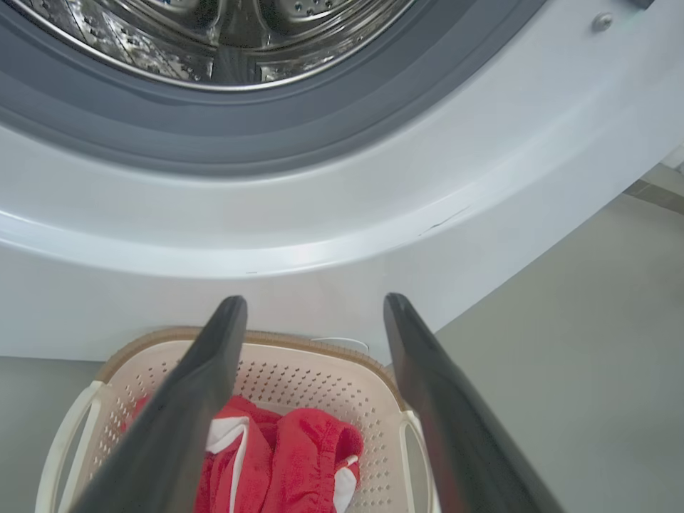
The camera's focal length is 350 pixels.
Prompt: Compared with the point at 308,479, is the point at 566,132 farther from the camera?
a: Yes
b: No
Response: b: No

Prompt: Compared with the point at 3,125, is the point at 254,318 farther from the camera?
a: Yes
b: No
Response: a: Yes

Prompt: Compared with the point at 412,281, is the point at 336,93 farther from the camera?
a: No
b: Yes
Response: a: No

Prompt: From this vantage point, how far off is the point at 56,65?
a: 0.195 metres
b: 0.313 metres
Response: a: 0.195 metres

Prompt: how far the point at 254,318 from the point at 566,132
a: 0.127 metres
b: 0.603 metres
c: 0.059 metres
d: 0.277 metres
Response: d: 0.277 metres

